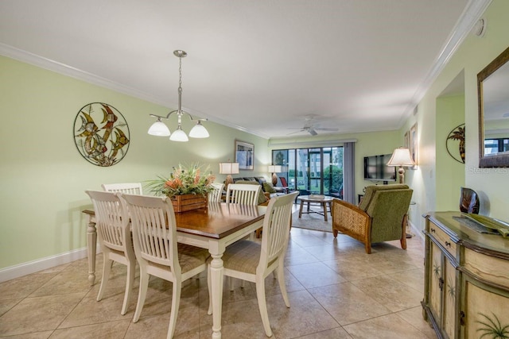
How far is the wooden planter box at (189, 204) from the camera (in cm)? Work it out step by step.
Opposite edges: (172, 204), (207, 201)
Physical size ≈ 34.4 cm
Size in the image = sqrt((207 - 172)^2 + (204 - 201)^2) = 35 px
Focal length ≈ 220 px
Depth = focal length * physical size / size in the image = 220 * 34.4 / 35 = 216.2 cm
